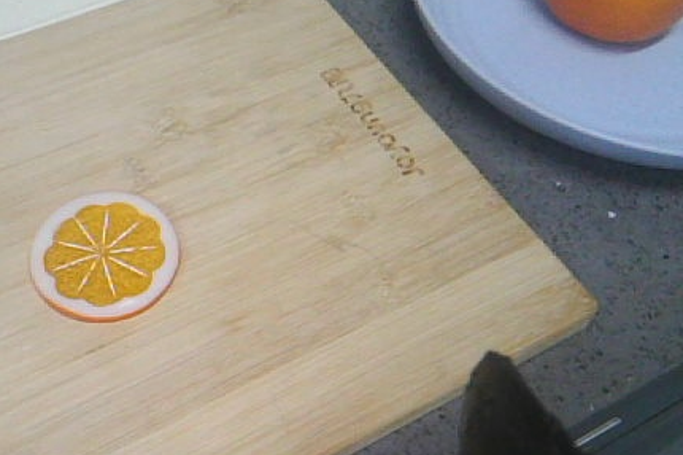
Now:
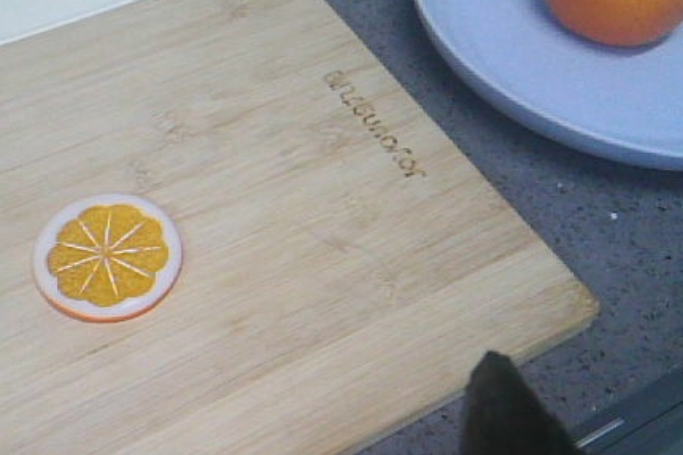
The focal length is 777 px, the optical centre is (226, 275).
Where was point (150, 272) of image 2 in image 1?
[147, 272]
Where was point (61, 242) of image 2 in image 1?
[58, 241]
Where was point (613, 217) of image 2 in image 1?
[611, 215]
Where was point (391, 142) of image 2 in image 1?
[389, 140]
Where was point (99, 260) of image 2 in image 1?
[96, 259]
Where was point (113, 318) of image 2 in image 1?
[111, 318]
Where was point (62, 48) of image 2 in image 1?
[59, 45]
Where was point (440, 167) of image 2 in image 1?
[438, 166]
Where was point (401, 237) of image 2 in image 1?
[399, 236]
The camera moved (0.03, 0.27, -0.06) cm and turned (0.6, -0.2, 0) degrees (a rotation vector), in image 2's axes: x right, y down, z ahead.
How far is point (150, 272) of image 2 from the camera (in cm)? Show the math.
Match in image 1: (147, 272)
Lens distortion: small
Without the rotation = (147, 272) rotated by (-0.6, 0.2, 0) degrees = (150, 280)
Shift in y = 280 − 272 = 8 px, too small to triangulate
Depth ≈ 30.3 cm
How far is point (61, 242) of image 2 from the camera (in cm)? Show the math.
Match in image 1: (58, 241)
Lens distortion: small
Without the rotation = (58, 241) rotated by (-0.6, 0.2, 0) degrees = (61, 249)
Shift in y = 249 − 242 = 7 px, too small to triangulate
Depth ≈ 30.8 cm
